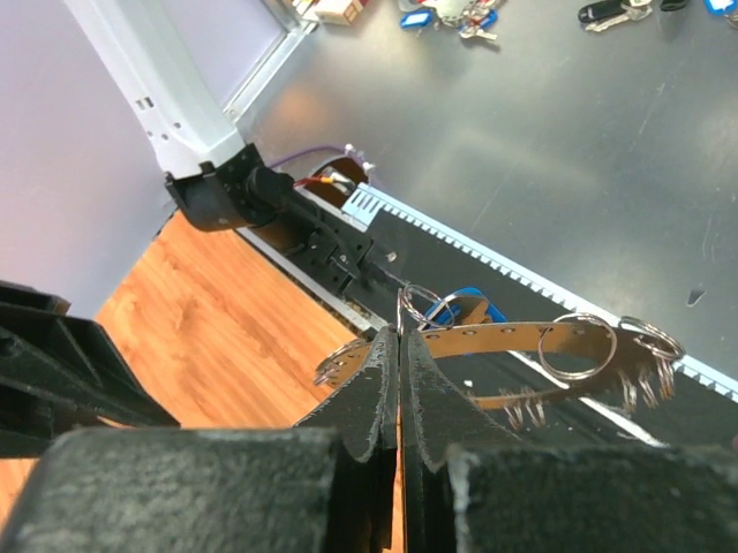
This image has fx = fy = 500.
### nearer the camera? pixel (x=97, y=363) or pixel (x=318, y=148)
Return JSON.
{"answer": "pixel (x=97, y=363)"}

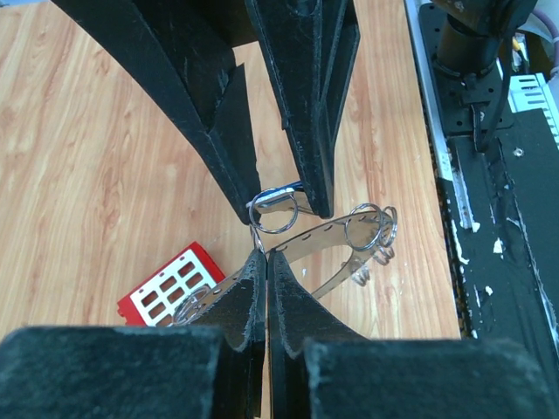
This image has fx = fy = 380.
### nearer the camera? pixel (x=238, y=120) or pixel (x=286, y=312)
Return JSON.
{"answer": "pixel (x=286, y=312)"}

